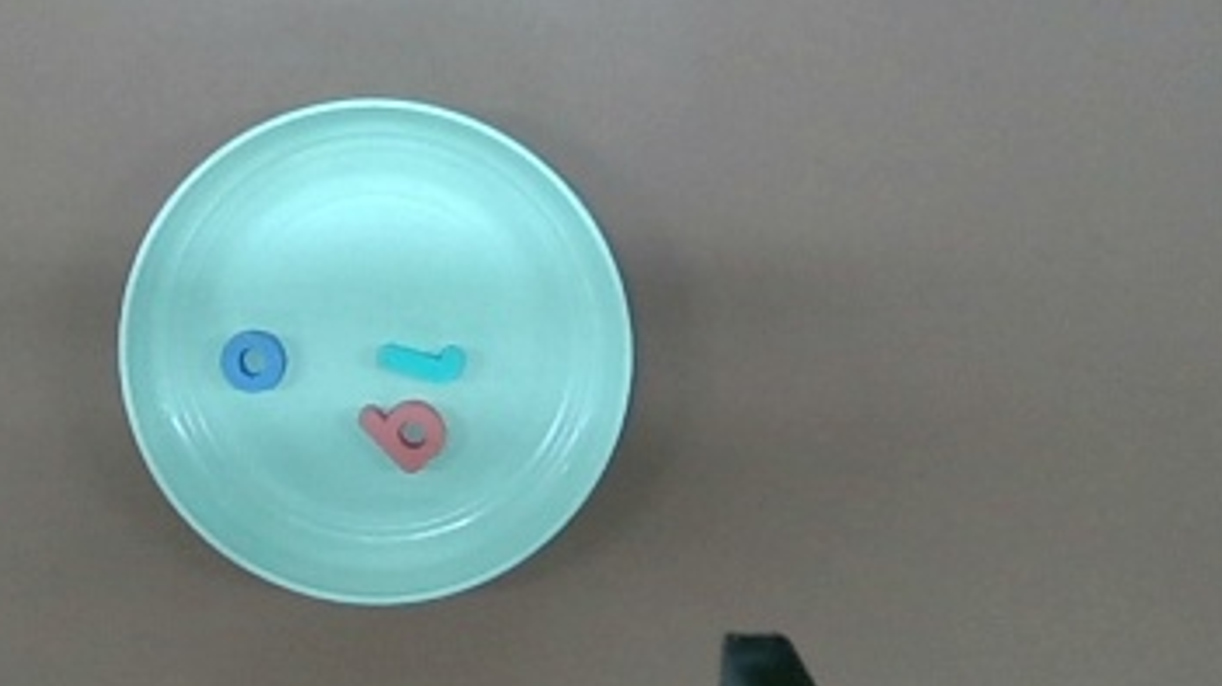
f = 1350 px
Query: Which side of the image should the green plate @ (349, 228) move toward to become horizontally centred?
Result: right
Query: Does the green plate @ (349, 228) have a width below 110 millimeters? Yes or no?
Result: no
